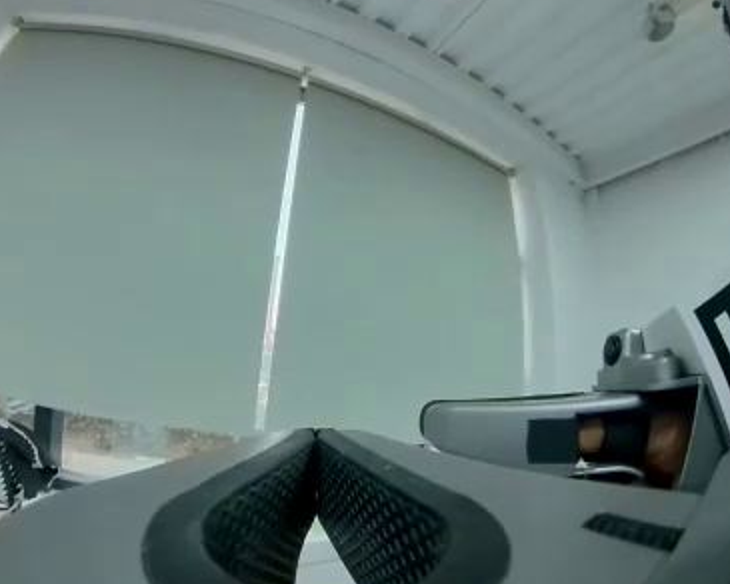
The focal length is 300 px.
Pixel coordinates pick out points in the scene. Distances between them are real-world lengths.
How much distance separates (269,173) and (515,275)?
2.019m

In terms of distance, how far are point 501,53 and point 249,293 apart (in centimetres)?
235.5

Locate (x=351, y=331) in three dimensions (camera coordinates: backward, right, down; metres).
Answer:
(-1.533, -0.069, 0.199)

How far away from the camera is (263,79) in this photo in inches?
58.03

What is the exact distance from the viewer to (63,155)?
885 mm

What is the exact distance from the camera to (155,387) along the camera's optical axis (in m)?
1.024

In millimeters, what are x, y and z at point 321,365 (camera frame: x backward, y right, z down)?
(-1420, -205, 352)

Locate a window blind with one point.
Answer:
[173, 237]

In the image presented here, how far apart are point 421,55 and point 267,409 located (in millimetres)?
2357

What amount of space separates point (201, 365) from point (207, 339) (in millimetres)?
115

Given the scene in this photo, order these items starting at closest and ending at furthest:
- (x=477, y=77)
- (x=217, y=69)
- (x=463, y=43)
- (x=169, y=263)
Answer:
1. (x=169, y=263)
2. (x=217, y=69)
3. (x=463, y=43)
4. (x=477, y=77)

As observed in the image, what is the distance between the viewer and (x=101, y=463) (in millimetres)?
944

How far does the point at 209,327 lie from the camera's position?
1175 millimetres

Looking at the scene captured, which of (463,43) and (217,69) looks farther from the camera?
(463,43)

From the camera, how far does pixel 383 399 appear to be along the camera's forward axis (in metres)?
1.577

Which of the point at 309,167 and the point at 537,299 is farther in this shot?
the point at 537,299

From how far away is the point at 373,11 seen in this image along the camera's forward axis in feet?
4.957

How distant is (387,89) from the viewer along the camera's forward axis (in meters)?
1.784
